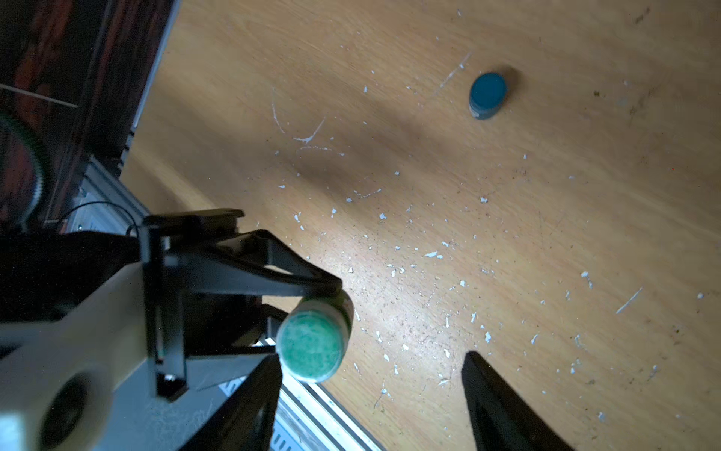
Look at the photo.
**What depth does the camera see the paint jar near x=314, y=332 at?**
114mm

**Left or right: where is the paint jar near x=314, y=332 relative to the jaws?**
left

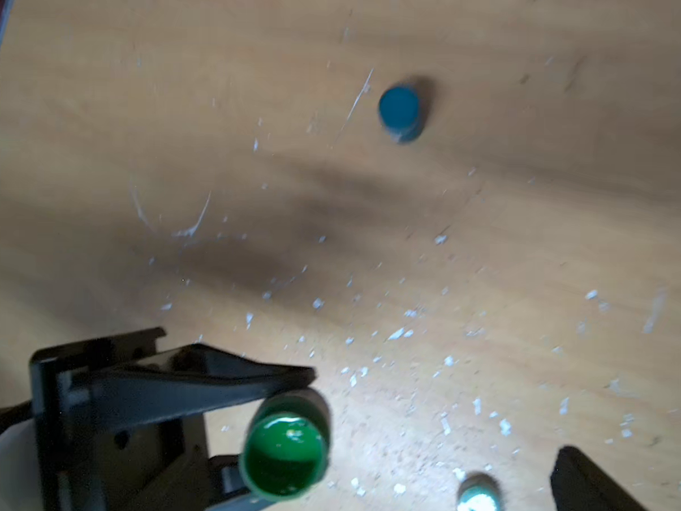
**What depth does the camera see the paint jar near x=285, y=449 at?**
137mm

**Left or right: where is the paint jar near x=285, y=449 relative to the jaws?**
left

